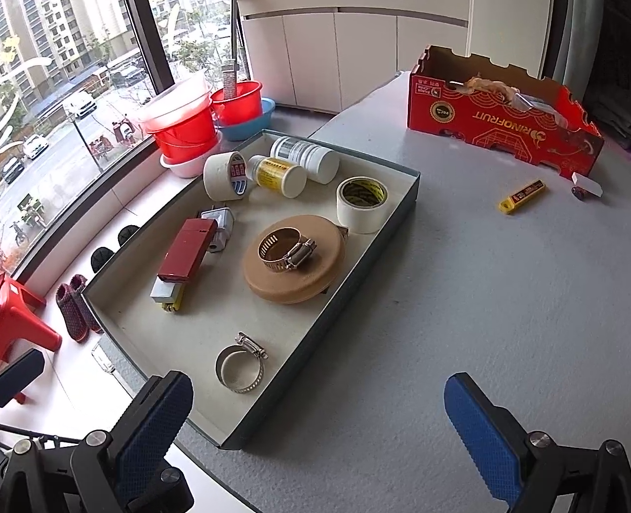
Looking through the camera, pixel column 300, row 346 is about 18.6 centimetres away.
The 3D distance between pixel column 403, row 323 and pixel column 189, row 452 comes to 19.1 centimetres.
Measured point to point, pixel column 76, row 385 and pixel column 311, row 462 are 105.2 centimetres apart.
